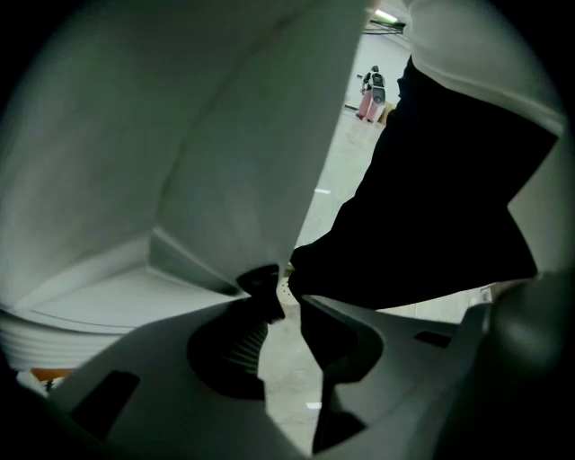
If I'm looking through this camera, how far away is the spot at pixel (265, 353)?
The depth is 16.9 in.
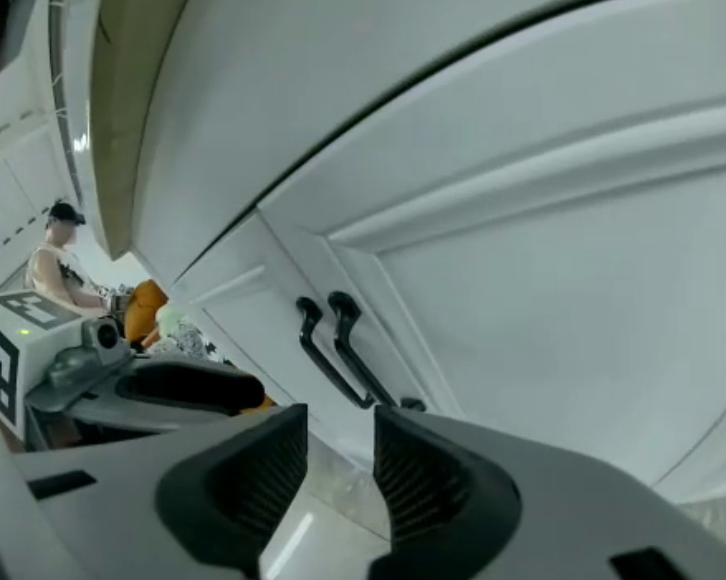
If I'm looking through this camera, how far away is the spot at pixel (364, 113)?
The depth is 2.8 in.
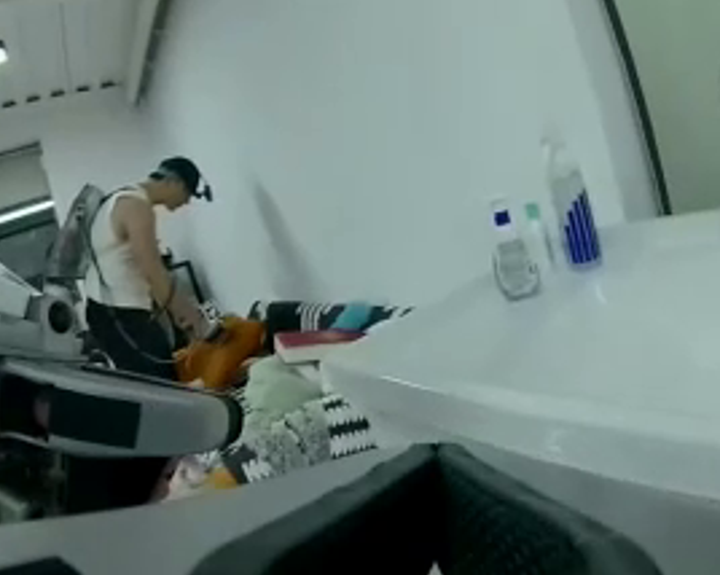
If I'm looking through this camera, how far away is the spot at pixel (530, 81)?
The depth is 25.1 in.
